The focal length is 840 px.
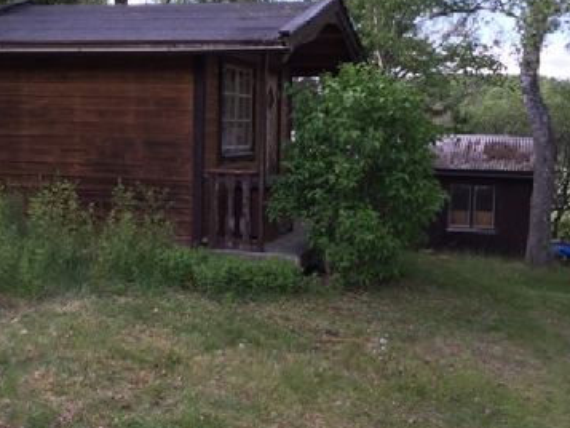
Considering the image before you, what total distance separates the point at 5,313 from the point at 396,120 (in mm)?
4698

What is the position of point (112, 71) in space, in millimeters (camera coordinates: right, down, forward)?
(-1993, -1650, 9506)

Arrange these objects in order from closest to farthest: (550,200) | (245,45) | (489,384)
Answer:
(489,384) < (245,45) < (550,200)

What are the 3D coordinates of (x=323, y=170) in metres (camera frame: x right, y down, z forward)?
(0.41, -0.47, 9.03)

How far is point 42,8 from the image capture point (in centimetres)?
1154

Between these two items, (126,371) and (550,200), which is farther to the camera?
(550,200)

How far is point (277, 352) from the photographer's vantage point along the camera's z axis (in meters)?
6.67

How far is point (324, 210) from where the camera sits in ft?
29.8

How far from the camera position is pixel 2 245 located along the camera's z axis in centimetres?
694

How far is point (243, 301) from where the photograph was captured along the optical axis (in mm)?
8132

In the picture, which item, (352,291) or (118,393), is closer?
(118,393)

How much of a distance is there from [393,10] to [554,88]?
14.1 meters

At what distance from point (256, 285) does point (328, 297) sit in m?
0.84

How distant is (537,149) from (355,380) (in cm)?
1379

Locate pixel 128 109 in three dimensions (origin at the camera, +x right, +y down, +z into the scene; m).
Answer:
(-1.80, -1.20, 9.49)

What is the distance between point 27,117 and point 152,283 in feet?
10.7

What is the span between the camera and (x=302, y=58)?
12.5 meters

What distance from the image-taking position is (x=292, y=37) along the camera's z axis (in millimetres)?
8375

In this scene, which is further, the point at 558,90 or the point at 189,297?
the point at 558,90

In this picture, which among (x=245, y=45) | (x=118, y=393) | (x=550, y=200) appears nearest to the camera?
(x=118, y=393)

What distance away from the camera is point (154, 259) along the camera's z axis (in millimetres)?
8218

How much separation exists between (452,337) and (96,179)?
4374 mm

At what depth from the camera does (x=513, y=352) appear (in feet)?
27.1
